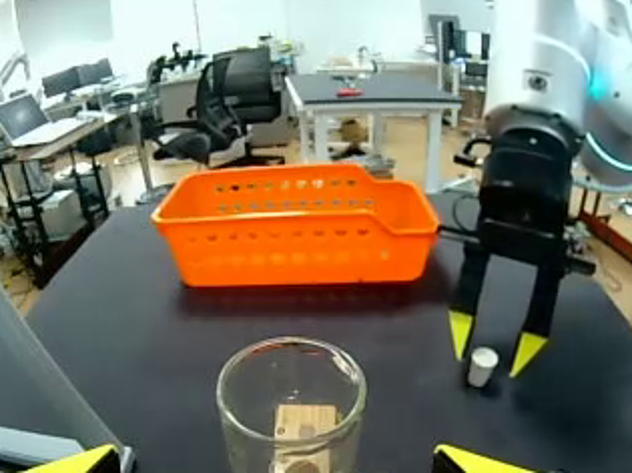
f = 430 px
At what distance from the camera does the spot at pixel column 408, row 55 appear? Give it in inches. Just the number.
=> 190.0
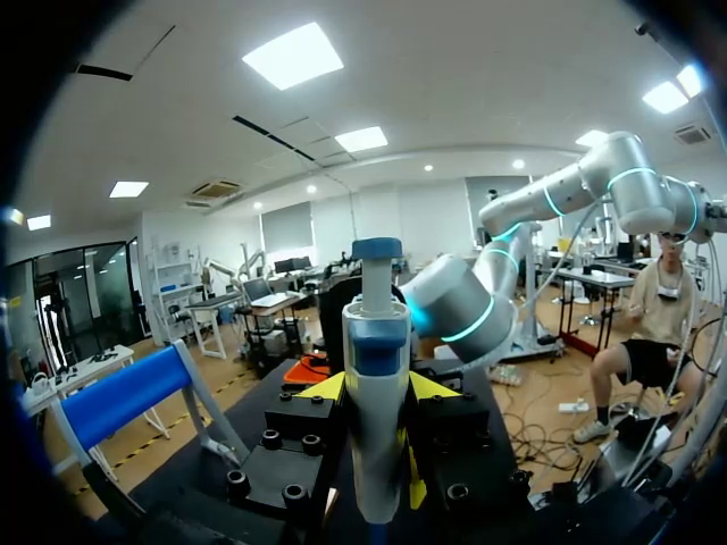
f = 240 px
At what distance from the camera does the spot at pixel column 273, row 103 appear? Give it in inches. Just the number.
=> 63.7
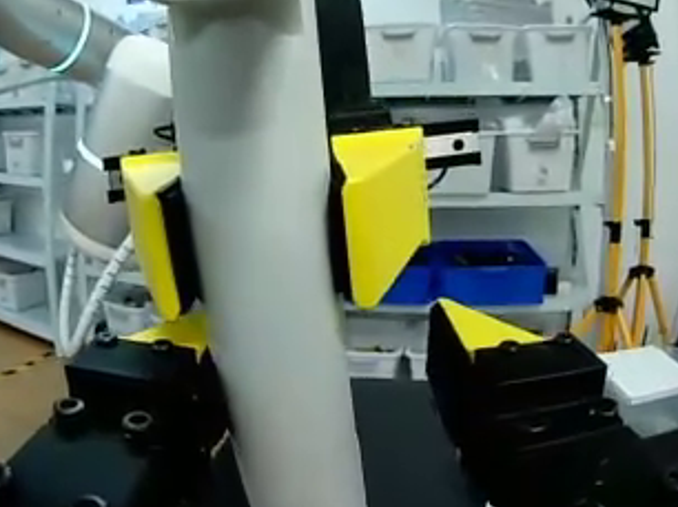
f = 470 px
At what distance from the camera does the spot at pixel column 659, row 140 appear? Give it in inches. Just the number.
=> 77.3
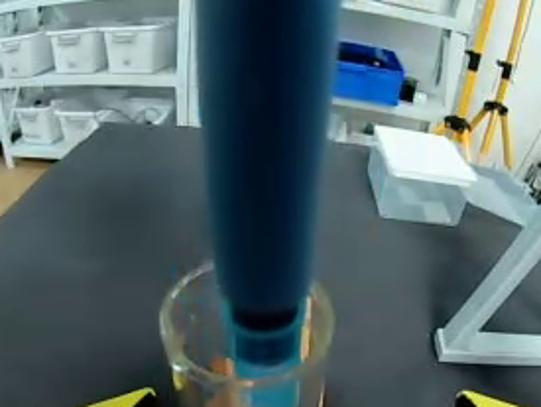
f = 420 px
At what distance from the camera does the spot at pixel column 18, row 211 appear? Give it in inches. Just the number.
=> 16.9
